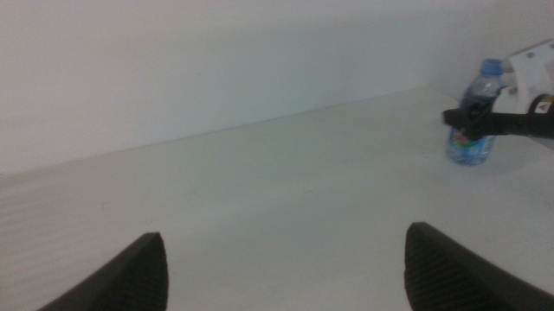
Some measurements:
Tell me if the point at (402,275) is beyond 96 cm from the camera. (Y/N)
N.

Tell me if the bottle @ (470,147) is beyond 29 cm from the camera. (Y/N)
Y.

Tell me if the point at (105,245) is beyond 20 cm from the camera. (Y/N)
Y.

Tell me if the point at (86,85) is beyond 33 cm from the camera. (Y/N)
Y.

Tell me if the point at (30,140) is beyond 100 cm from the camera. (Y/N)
N.

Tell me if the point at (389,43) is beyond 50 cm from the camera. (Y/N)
Y.

